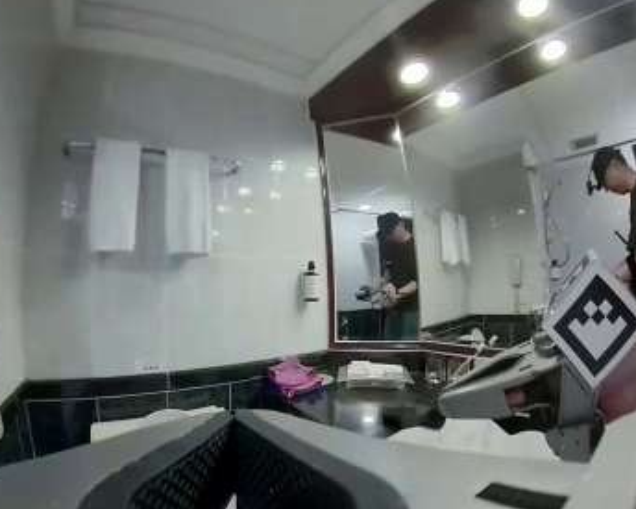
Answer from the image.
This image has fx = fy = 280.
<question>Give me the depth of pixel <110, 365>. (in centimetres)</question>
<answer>66 centimetres.</answer>
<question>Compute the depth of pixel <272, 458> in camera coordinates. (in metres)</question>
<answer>Pixel <272, 458> sits about 0.07 metres away.</answer>
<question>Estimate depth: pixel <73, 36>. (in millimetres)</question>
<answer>621 millimetres or so.</answer>
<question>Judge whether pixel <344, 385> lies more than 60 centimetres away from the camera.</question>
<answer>Yes</answer>
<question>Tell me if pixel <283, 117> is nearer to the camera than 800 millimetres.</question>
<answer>No</answer>
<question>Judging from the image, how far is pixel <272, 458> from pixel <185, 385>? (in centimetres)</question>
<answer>About 93 centimetres.</answer>
